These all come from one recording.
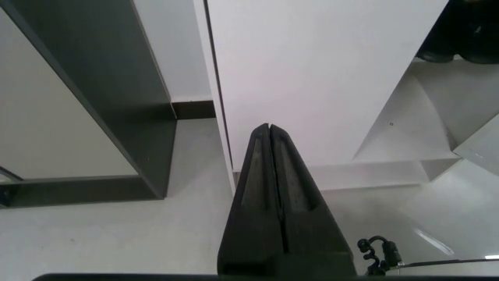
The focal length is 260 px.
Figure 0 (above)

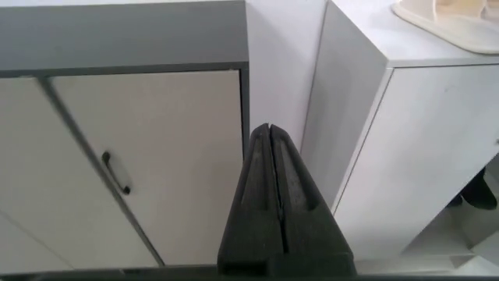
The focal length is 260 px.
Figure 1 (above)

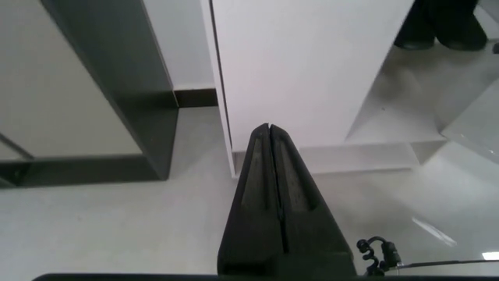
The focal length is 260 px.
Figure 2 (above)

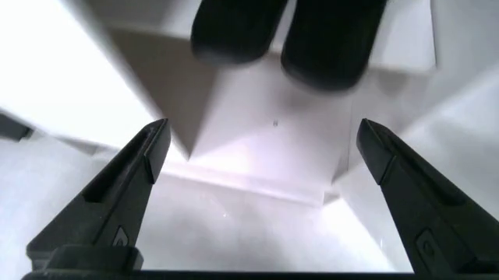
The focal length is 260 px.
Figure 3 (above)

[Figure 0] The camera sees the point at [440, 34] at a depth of 35.2 centimeters.
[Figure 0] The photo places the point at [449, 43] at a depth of 34.5 centimeters.
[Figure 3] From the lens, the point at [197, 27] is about 22.2 centimeters away.
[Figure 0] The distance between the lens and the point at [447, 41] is 34.7 centimeters.
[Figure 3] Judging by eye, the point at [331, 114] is 42.6 centimeters from the camera.
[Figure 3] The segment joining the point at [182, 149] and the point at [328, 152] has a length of 24.2 centimeters.
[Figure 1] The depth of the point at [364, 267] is 76.9 centimeters.
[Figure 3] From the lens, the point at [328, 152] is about 41.1 centimeters away.
